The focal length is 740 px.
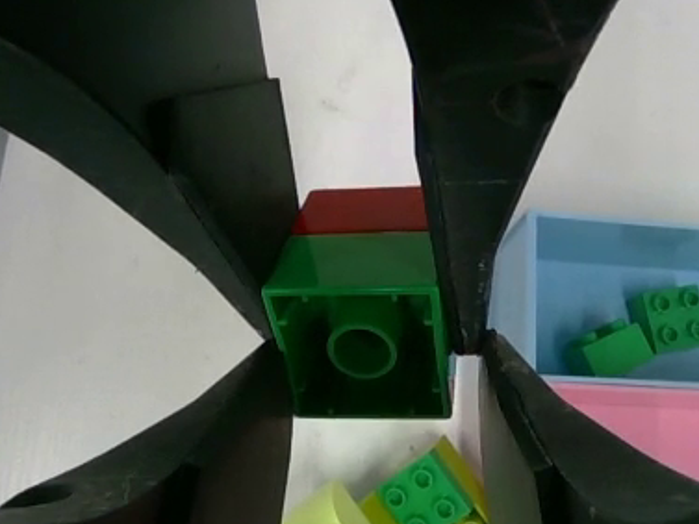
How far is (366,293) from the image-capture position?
0.430 ft

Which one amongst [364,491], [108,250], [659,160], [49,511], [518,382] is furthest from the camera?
[659,160]

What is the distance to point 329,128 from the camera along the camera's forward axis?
1.302ft

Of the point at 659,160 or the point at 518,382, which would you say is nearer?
the point at 518,382

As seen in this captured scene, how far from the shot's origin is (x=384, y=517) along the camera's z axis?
323 millimetres

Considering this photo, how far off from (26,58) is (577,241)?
30.6cm

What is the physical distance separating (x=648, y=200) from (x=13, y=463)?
13.72 inches

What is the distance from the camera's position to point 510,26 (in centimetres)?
6.9

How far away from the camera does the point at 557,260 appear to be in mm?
378

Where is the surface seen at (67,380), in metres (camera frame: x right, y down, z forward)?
(-0.133, 0.056, 0.360)

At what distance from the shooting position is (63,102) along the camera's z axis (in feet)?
0.297

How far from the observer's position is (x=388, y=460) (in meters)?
0.357

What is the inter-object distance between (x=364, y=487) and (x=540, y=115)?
11.65 inches

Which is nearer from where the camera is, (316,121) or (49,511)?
(49,511)

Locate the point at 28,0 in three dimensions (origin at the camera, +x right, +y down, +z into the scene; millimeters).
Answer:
(-34, -28, 80)

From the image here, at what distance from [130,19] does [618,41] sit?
1.264 ft

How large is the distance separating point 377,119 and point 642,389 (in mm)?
197

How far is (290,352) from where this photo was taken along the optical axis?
13.9cm

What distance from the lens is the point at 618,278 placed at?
1.251ft

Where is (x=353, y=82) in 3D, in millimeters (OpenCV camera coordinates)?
(3, -99, 404)

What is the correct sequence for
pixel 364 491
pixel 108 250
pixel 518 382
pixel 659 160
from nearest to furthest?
pixel 518 382
pixel 364 491
pixel 108 250
pixel 659 160

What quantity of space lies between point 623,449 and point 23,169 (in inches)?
14.44
